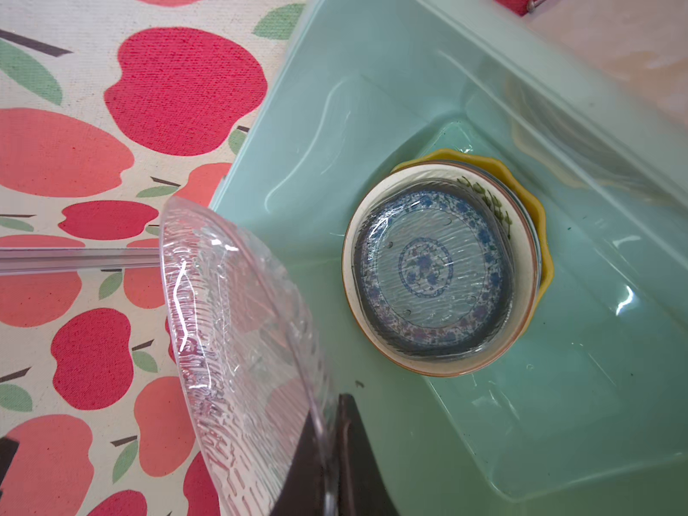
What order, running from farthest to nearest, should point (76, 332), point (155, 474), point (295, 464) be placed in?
point (155, 474), point (76, 332), point (295, 464)

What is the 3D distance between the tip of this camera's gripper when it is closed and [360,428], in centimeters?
2.2

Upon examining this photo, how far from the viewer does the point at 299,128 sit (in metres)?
0.226

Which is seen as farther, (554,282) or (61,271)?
(61,271)

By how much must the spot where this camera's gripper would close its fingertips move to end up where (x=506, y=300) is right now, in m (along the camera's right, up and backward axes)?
(0.129, 0.016, -0.133)

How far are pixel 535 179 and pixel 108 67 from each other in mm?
392

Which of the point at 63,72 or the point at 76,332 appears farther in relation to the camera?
the point at 76,332

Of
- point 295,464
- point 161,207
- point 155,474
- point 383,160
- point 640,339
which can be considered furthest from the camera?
point 155,474

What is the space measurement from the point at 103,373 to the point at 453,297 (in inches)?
27.74

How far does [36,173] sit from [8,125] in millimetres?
90

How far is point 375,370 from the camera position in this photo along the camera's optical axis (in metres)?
0.303

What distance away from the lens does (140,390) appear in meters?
0.627

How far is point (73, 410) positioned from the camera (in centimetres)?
54.2

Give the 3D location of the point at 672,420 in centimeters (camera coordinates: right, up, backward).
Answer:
(23.6, -11.0, -22.3)

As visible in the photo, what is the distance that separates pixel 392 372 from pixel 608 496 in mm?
177

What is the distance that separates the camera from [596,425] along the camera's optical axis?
0.248m

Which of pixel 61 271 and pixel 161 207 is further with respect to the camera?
pixel 61 271

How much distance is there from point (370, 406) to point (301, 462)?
0.220 m

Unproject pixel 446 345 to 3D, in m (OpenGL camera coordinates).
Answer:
(0.090, -0.072, -0.264)

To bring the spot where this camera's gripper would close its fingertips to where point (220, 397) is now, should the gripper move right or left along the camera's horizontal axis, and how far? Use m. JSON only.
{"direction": "left", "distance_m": 0.067}

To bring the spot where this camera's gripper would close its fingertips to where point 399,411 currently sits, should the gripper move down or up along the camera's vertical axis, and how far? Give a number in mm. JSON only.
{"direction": "down", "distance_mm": 93}

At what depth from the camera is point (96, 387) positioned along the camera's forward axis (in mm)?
574

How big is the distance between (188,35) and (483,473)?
469mm

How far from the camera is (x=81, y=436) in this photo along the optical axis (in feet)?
1.777

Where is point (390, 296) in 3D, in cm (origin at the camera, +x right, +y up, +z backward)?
(4.8, -3.7, -30.5)

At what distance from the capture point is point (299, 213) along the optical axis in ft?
1.008

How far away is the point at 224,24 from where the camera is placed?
0.231 meters
